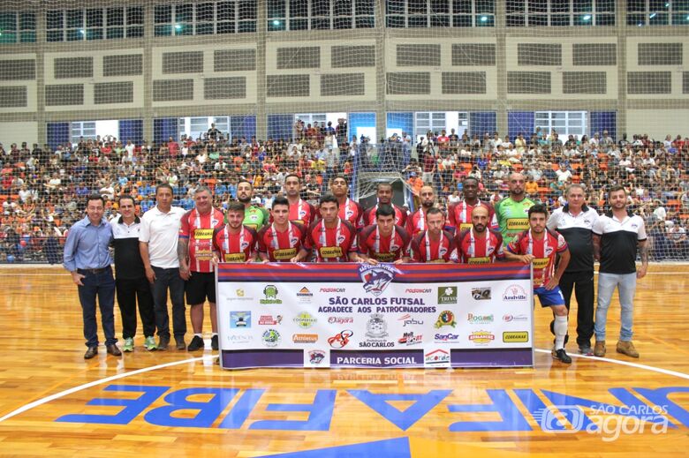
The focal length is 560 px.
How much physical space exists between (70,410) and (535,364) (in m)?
4.27

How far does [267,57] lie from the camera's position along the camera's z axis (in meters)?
23.8

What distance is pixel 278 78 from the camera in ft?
78.3

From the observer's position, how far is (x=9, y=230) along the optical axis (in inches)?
661

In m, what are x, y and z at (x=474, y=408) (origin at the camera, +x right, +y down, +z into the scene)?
(1.02, 1.40, 4.41)

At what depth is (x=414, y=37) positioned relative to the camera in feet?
74.7

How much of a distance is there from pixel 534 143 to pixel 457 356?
16.9 meters

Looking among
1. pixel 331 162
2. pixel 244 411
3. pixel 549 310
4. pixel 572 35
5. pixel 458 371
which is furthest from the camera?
pixel 572 35

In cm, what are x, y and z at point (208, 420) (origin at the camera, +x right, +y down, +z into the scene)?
(-102, 143, 421)

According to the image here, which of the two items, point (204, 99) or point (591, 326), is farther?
point (204, 99)

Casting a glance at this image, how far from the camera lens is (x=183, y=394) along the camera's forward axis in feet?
15.6

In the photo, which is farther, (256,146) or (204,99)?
(204,99)

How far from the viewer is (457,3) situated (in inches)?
894

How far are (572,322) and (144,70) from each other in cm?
2219

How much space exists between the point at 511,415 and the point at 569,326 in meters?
3.90

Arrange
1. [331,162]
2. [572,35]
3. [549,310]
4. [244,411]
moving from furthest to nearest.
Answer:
[572,35] → [331,162] → [549,310] → [244,411]

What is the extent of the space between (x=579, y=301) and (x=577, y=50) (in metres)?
20.1

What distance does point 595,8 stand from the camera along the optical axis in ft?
74.7

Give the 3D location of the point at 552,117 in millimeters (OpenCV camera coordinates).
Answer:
(8654, -4630, 23438)

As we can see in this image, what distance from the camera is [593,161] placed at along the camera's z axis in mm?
18750

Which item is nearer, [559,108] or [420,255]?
[420,255]

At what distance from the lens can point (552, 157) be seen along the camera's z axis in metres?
18.9

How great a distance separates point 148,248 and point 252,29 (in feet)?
63.7
